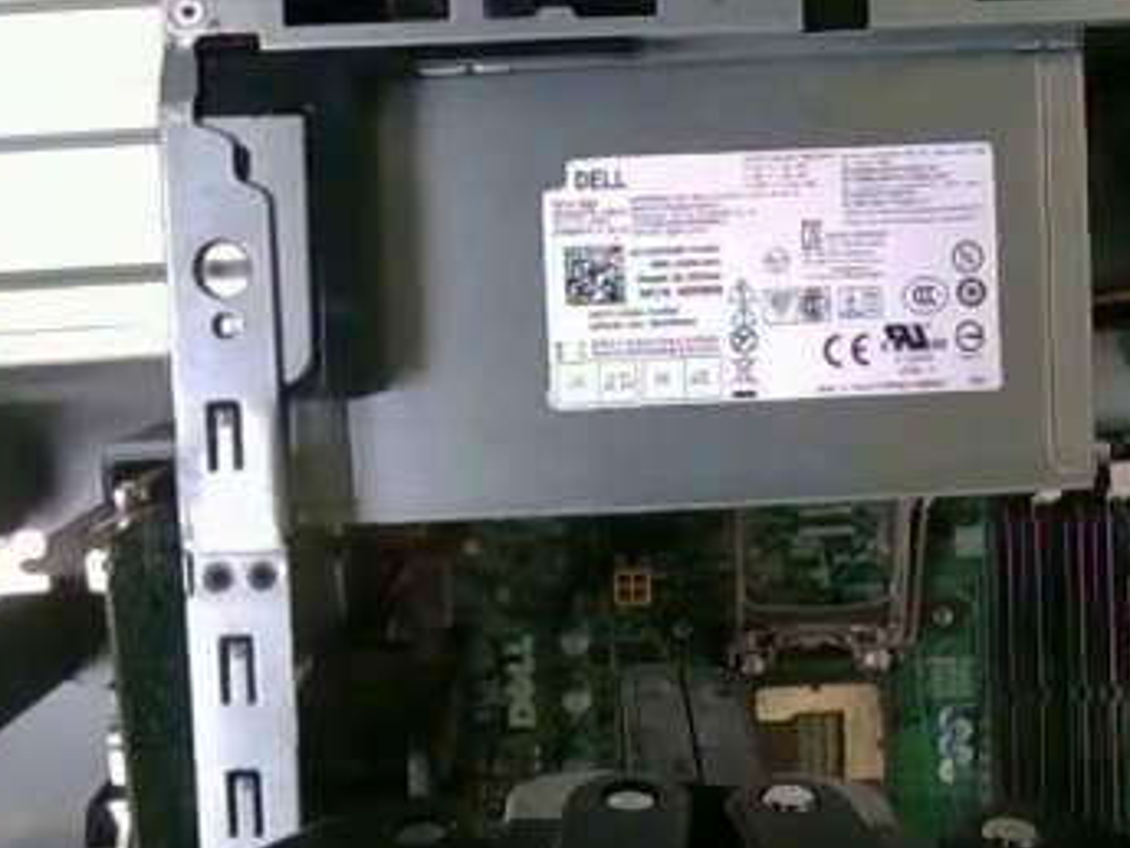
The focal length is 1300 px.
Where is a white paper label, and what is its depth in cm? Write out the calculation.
Pixel: (819, 271)
Opposite edges: (547, 287), (997, 264)
Span in the image = √((997 − 547)² + (287 − 264)²) = 451 px
True span ≈ 7.7 cm
Distance = focal length × true span / span in the image = 1300 × 7.7 / 451 = 22.2 cm
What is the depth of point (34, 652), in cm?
35.3
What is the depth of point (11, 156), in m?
0.376
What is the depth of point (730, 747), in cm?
14.4
